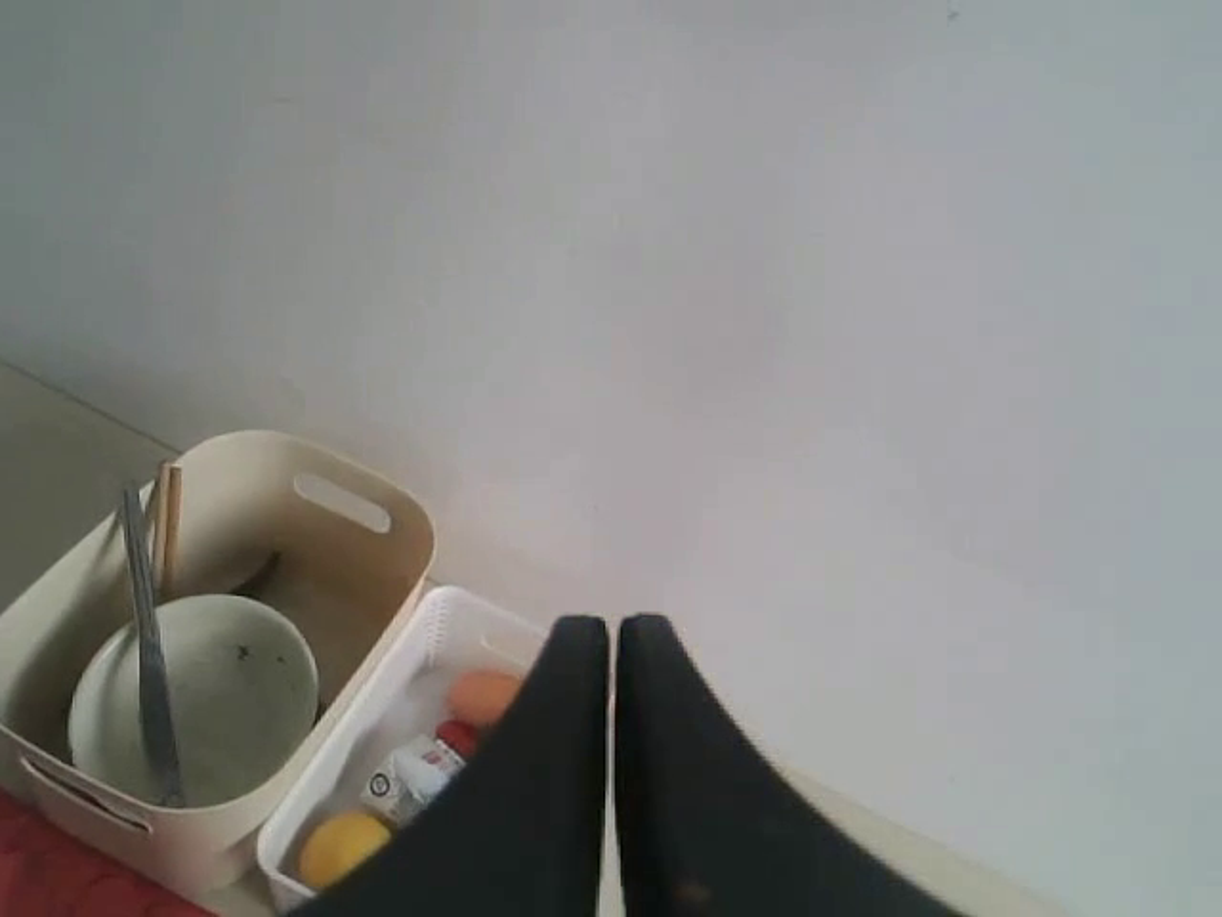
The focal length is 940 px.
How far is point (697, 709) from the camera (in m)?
0.091
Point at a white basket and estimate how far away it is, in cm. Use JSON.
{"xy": [455, 631], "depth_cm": 67.8}
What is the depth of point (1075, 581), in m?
0.528
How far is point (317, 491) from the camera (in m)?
0.689
